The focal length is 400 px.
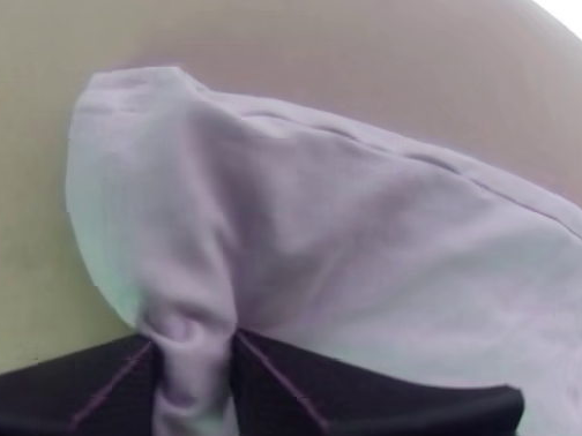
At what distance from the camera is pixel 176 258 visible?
0.338 ft

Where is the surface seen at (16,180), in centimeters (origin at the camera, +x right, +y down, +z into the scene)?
(-8.2, -1.3, 10.0)

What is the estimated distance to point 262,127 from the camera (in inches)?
4.70

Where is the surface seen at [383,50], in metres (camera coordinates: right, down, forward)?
(0.040, -0.065, 0.146)

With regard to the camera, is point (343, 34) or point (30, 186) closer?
point (30, 186)

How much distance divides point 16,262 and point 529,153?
0.716ft

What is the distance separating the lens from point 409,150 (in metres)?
0.14

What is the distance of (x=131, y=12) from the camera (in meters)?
0.12

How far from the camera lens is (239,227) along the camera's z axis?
113 millimetres

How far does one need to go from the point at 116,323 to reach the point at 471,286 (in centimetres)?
12.7

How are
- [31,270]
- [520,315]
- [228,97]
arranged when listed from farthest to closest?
1. [520,315]
2. [228,97]
3. [31,270]

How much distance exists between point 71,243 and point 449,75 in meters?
0.16

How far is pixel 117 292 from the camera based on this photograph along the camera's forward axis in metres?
0.10

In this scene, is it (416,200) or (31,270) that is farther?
(416,200)

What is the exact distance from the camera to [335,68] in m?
0.14

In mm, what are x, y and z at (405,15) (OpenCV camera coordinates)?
(54, -86, 152)

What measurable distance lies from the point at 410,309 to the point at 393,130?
0.209 ft

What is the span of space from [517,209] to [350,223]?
0.278 feet

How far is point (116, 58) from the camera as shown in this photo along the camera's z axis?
113 mm

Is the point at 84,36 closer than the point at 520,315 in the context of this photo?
Yes

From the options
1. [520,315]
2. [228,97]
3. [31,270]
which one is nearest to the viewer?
[31,270]

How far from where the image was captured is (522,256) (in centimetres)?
15.1

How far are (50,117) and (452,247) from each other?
0.14 meters
